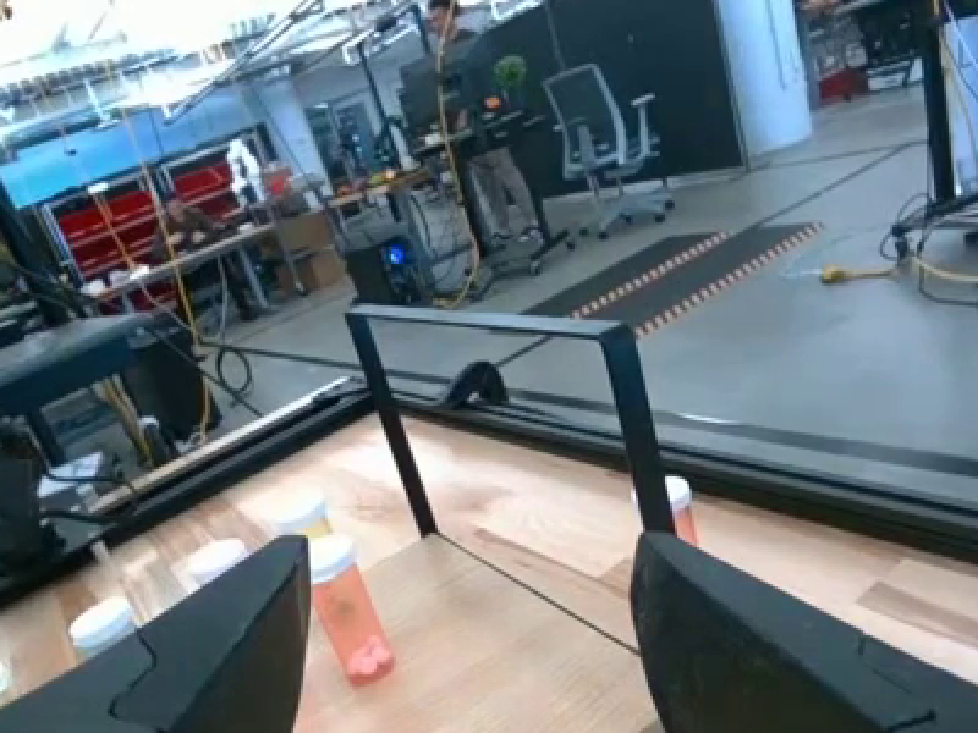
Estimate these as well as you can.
- what's the side-to-side gap from the fingers to the orange medicine bottle at (338, 597)
[inches] Return JSON. Count right as positive.
- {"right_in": -1.5}
- Going 20 inches along the direction the fingers point: short of the orange medicine bottle at (338, 597) still? Return JSON.
- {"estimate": false}
- Should the gripper go up or down in the onboard camera view so it's aimed squarely at the orange medicine bottle at (338, 597)? Return JSON.
- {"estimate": "down"}
